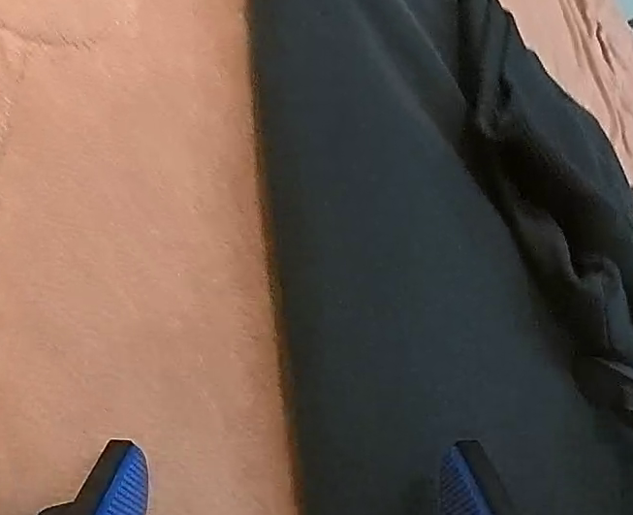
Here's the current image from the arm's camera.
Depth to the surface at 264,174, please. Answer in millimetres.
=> 165 mm.
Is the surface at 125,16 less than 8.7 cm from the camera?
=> Nope.
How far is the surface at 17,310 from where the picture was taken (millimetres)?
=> 107 mm.
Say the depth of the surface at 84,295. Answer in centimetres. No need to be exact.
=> 12 cm.
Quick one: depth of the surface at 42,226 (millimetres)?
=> 117 mm.
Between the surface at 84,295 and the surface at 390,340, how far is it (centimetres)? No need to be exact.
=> 7 cm.
